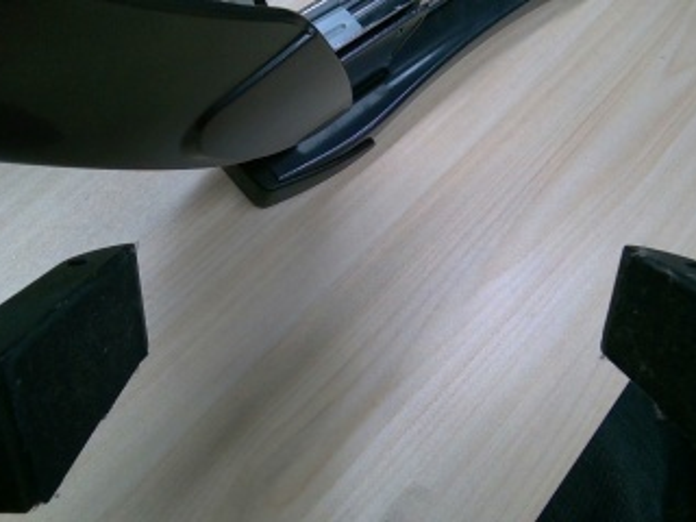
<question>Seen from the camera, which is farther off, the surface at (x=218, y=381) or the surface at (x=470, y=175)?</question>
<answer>The surface at (x=470, y=175) is further away.</answer>
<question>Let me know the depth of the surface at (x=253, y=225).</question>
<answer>The camera is 16.7 cm from the surface at (x=253, y=225).</answer>
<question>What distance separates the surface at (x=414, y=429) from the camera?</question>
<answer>The camera is 16.1 cm from the surface at (x=414, y=429).</answer>
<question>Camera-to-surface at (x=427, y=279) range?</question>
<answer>17.5 cm from the camera.</answer>
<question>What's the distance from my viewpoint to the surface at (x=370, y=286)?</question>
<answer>Its depth is about 17.0 cm.</answer>
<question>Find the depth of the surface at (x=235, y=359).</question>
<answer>The camera is 15.5 cm from the surface at (x=235, y=359).</answer>
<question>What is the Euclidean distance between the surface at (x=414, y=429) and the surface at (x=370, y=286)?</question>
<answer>Around 5.1 cm, point to point.</answer>
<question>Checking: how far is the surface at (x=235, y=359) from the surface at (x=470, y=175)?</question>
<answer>~11.4 cm</answer>
